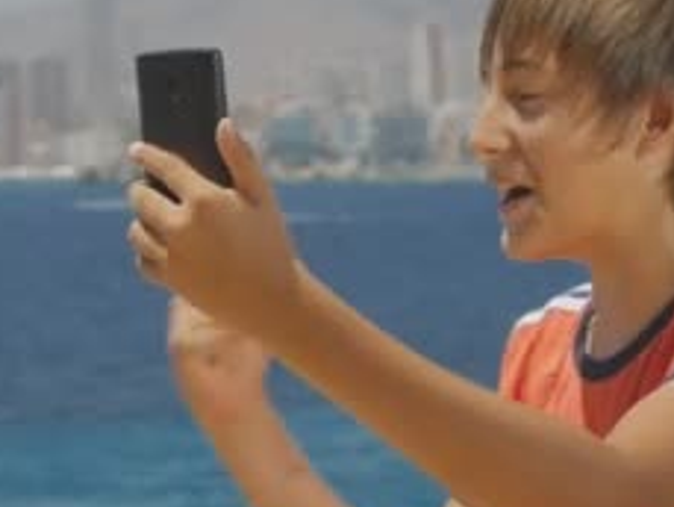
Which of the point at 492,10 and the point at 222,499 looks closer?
the point at 492,10

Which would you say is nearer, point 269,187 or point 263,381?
point 269,187

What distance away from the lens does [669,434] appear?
1925 millimetres

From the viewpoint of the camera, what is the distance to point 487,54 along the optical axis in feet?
7.30

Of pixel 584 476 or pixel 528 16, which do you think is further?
pixel 528 16

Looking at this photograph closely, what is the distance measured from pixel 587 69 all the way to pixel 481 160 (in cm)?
12

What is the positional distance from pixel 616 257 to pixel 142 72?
56cm

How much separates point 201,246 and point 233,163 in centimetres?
7

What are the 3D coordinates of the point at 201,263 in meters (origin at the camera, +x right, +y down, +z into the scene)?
(-0.09, 0.01, 1.67)

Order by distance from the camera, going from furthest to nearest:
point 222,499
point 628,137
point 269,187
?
point 222,499
point 628,137
point 269,187

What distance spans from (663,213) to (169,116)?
1.96ft

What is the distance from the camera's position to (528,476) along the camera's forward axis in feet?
5.73

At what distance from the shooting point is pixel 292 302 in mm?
1674

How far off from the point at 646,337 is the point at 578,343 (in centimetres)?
12

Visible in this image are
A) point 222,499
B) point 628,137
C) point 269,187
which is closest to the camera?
point 269,187

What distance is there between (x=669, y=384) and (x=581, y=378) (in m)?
0.27

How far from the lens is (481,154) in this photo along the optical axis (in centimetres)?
214

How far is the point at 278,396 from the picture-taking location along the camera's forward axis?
3052cm

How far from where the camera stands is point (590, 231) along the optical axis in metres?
2.17

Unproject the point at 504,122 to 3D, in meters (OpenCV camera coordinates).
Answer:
(0.14, -0.11, 2.13)

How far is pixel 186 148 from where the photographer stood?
173 centimetres

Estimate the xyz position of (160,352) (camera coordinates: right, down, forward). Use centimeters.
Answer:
(-290, 162, 4147)

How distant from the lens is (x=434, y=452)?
5.66 ft
